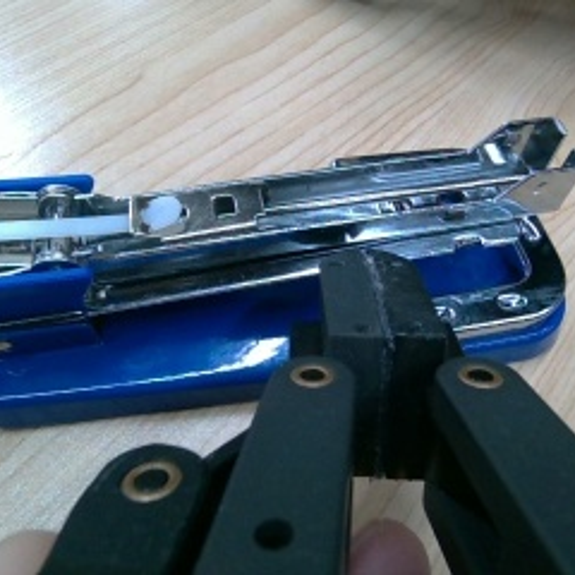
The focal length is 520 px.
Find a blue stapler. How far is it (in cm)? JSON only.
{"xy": [125, 300], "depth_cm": 10.1}
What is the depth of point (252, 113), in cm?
16.7
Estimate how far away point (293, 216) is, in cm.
10.3
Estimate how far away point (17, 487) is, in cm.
10.0
